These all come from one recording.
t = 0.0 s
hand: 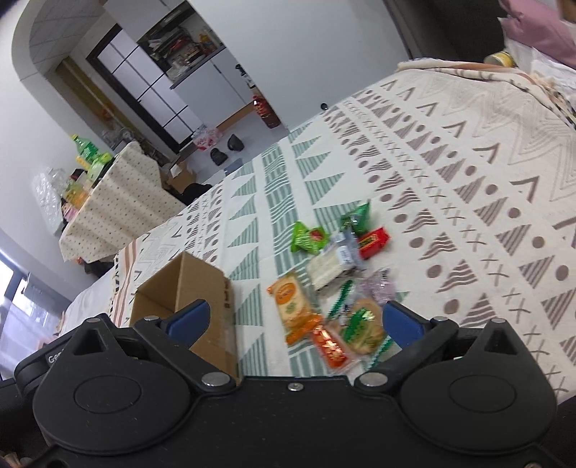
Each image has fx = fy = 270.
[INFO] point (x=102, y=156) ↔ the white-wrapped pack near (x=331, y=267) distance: 103.3 centimeters
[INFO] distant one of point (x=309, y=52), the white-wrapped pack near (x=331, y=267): Point (x=309, y=52)
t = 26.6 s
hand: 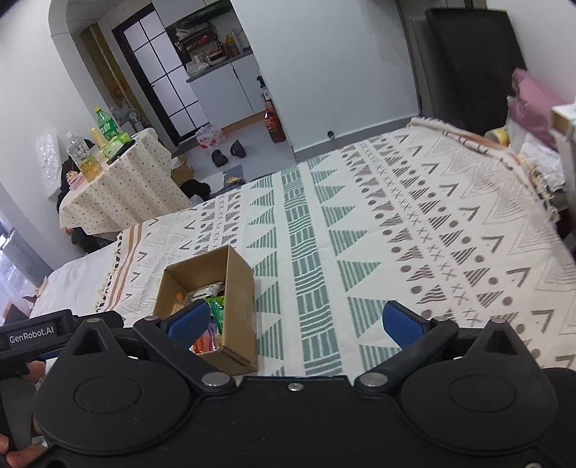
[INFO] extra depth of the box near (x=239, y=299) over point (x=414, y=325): 29.1 centimeters
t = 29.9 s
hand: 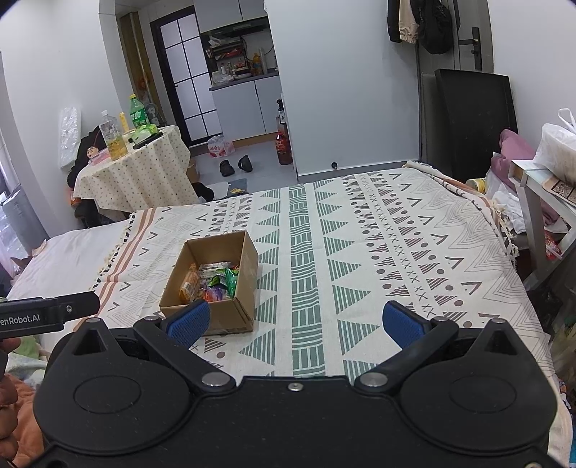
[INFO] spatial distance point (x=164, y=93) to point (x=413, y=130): 294.4 centimeters
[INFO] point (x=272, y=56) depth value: 262.2 centimeters
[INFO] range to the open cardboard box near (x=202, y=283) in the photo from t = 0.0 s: 33.2 centimeters
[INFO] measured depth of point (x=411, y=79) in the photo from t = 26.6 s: 136.7 centimeters
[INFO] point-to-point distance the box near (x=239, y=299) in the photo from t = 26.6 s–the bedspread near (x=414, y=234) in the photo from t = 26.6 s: 31.1 centimeters
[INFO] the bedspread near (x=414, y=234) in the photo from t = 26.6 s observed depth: 43.8 centimeters
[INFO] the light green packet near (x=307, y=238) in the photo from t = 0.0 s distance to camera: 35.1 centimeters
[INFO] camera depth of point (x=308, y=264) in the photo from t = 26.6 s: 47.7 centimeters
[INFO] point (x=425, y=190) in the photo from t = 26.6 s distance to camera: 49.6 centimeters
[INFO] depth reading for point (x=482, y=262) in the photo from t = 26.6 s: 34.1 centimeters
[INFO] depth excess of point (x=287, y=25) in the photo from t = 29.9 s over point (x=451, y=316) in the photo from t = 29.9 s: 83.4 centimeters
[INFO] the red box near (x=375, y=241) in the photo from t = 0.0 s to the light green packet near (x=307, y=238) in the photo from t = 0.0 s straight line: 9.1 centimeters
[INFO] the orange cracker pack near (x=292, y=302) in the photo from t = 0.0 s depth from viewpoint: 29.2 centimeters
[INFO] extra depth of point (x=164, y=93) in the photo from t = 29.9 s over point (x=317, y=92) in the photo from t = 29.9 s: 127.2 centimeters
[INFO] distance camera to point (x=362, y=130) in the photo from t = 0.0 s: 46.7 centimeters
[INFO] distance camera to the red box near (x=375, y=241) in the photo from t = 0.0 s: 29.9 centimeters
